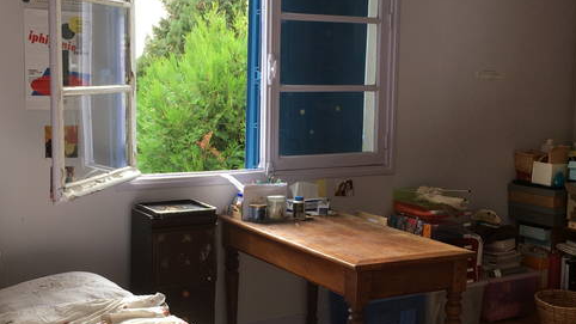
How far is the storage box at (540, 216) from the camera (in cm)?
442.7
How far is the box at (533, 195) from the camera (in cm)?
441.5
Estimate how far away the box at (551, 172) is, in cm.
445.0
